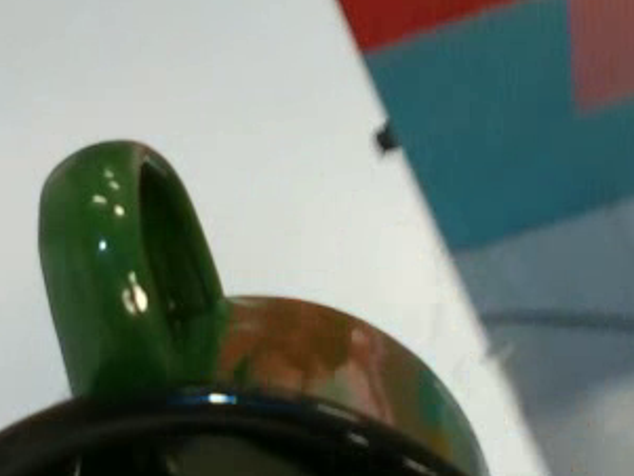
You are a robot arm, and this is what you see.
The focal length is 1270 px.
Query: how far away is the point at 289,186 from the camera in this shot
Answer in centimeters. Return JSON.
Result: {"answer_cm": 59.0}
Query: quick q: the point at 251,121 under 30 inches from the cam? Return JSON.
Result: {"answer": true}
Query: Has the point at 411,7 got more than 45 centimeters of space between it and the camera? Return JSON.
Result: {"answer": true}
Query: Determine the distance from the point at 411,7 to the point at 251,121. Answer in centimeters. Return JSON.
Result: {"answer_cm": 32.3}
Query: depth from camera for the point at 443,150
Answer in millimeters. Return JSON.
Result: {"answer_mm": 1078}
